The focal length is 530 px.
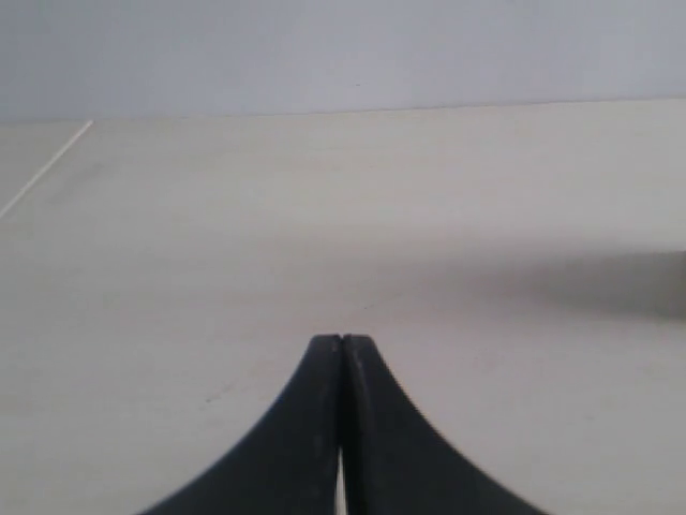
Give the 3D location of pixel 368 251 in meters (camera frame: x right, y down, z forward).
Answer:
(0.022, 0.015, 0.430)

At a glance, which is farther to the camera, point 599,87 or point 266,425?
point 599,87

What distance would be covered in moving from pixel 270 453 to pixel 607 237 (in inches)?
16.24

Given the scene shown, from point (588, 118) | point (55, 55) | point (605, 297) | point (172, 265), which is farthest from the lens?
point (55, 55)

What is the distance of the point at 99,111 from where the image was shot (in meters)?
0.69

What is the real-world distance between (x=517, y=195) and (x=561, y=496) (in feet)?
0.91

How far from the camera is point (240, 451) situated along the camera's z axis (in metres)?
0.07

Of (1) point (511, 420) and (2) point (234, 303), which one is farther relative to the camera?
(2) point (234, 303)

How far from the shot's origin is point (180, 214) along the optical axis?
0.50 metres

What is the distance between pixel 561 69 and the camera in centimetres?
62.1

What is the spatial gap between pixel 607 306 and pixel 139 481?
30.9 centimetres

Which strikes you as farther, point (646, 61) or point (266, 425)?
point (646, 61)

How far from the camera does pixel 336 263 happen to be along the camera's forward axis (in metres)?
0.42

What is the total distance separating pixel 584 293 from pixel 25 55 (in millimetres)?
673

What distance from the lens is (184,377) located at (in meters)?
0.34

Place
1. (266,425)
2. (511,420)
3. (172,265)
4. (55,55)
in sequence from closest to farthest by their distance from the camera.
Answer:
(266,425)
(511,420)
(172,265)
(55,55)

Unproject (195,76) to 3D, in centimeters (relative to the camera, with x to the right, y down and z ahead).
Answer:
(-17.8, -19.3, 65.2)

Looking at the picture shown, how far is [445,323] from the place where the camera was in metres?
0.36

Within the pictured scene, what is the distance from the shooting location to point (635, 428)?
28.6 cm

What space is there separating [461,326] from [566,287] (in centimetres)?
8.6

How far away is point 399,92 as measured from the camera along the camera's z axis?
0.65m

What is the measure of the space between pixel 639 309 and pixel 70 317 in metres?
0.40

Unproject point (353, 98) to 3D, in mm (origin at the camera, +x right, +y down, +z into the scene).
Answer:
(15, -168, 656)
